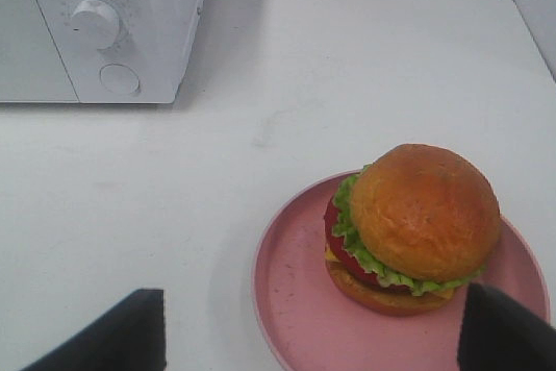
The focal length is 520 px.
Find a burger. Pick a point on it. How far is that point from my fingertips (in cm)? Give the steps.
Where the fingertips would meet: pixel (314, 324), depth ≈ 12.0 cm
Burger: pixel (413, 220), depth ≈ 32.3 cm
Forward = object depth − fingertip depth = 32.3 − 12.0 = 20.3 cm
Right of the fingertips ≈ 6.2 cm
Down from the fingertips ≈ -1.2 cm
Total distance = √(forward² + right² + down²) = √(20.3² + 6.2² + (-1.2)²) = 21.3 cm
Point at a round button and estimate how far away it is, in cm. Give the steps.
Pixel: (120, 79)
Edge pixels: (100, 79), (137, 79)
Size in pixels = 137 − 100 = 37 px
Actual size ≈ 3.5 cm
Depth = focal length × actual size ÷ size in pixels = 520 × 3.5 ÷ 37 = 49.2 cm
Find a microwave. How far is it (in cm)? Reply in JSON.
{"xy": [82, 31], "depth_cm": 43.5}
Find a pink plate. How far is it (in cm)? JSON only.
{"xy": [383, 370], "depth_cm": 35.3}
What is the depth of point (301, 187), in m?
0.47
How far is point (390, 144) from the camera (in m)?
0.50
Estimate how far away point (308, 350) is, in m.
0.36
